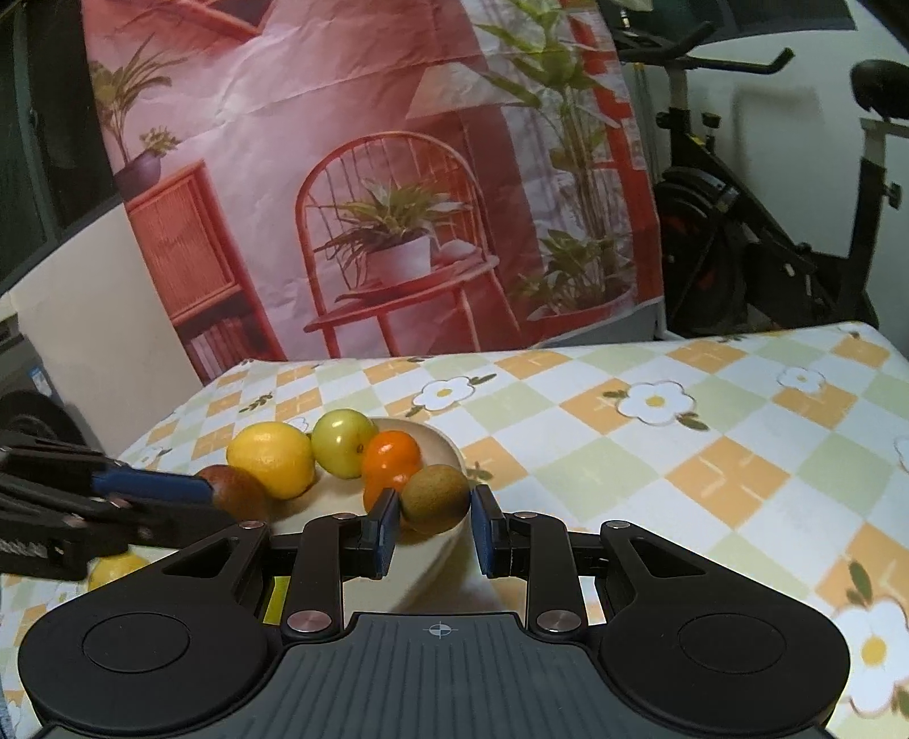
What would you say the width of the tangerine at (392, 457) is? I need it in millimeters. 36 mm
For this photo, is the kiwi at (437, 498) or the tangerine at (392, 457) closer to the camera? the kiwi
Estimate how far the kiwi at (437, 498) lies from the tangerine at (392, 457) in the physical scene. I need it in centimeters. 11.4 cm
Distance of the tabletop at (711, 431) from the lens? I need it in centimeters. 22.3 cm
